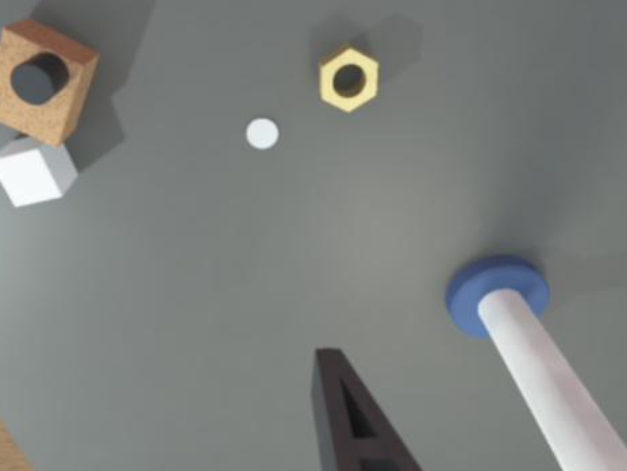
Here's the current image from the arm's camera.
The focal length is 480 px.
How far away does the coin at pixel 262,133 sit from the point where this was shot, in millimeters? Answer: Roughly 381 millimeters.
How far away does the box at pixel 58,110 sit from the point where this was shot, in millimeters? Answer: Roughly 316 millimeters.
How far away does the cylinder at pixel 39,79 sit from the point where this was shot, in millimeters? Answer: Roughly 274 millimeters.
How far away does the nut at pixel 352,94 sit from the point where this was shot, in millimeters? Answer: Roughly 362 millimeters.
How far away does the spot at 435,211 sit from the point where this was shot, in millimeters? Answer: Roughly 439 millimeters.
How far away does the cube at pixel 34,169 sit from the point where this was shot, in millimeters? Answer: Roughly 338 millimeters.
